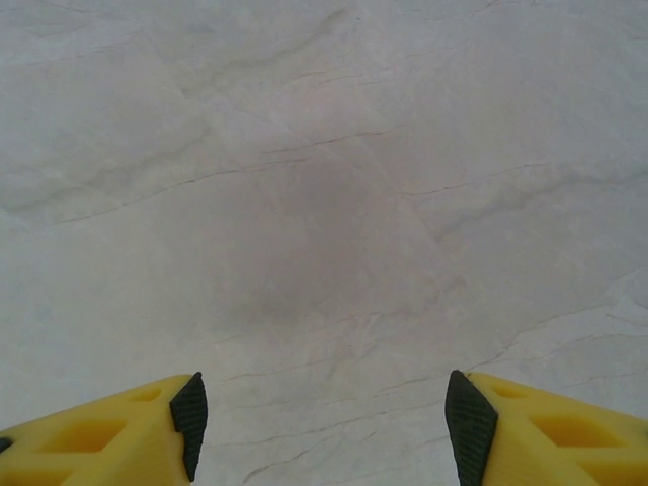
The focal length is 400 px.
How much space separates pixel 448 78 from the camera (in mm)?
208

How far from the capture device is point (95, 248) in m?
0.168

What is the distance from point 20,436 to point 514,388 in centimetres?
8.8

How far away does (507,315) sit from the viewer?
189mm

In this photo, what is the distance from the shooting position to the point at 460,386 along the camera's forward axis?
0.084 meters

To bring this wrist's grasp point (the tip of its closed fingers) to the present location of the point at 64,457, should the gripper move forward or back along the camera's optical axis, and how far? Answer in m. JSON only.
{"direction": "back", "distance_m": 0.035}

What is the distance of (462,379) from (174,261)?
12.9 centimetres

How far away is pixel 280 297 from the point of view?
17.5 centimetres

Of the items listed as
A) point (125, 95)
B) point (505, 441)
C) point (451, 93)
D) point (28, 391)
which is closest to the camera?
point (505, 441)

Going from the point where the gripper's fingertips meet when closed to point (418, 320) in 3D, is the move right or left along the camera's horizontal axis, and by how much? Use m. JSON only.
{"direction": "right", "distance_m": 0.044}

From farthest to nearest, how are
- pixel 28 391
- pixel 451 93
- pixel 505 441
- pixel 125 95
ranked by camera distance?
1. pixel 451 93
2. pixel 125 95
3. pixel 28 391
4. pixel 505 441

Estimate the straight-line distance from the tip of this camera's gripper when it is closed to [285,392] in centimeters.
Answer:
8.2

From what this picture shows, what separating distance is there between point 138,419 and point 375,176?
15.1 cm

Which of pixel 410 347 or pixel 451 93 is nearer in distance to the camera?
pixel 410 347

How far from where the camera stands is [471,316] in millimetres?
186

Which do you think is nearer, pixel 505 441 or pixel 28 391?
pixel 505 441

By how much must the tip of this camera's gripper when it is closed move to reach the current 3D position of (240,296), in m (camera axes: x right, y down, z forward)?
(-0.036, -0.013, 0.080)

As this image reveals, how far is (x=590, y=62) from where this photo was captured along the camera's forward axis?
223 millimetres

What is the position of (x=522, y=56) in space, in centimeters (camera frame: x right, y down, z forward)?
(11.2, -10.4, 21.8)

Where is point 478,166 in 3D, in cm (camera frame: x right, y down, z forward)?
(8.1, -3.9, 20.1)

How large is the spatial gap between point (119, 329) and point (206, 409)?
8.9 cm

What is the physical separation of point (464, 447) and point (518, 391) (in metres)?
0.017

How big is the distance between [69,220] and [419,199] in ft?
0.518

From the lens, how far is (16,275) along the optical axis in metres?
0.162

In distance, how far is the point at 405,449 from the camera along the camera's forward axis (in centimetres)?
17.1

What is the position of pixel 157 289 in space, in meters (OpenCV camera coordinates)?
(-0.069, 0.019, 0.169)
